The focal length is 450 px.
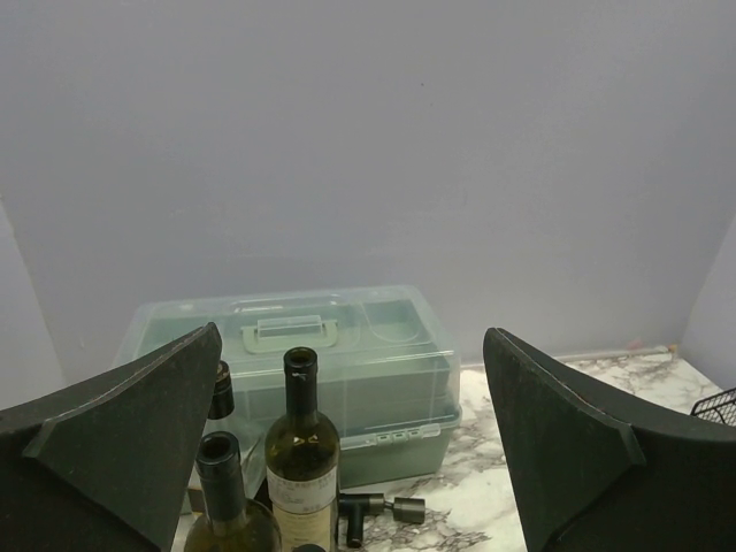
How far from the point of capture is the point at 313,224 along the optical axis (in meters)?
0.694

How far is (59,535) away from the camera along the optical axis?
73 millimetres

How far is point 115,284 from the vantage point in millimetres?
676

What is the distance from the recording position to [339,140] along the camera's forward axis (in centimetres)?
64.4

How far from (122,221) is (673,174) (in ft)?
2.929

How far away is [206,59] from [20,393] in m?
0.501

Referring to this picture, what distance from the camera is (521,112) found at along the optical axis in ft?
2.210

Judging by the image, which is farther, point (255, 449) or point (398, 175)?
point (398, 175)

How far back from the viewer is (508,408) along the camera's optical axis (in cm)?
12.5

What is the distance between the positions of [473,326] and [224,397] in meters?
0.546

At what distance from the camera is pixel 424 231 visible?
2.411 ft

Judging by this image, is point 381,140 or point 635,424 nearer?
point 635,424

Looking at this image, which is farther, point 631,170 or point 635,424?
point 631,170

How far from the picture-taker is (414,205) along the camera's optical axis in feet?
2.334

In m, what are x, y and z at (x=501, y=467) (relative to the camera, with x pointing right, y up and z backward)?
(0.189, -0.269, -0.650)

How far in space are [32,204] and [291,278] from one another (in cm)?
36.6

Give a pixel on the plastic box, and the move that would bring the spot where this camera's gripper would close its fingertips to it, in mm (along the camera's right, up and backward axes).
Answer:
(380,368), offset (16, -82, -377)

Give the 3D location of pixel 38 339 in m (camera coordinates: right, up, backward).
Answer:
(-0.486, -0.084, -0.649)
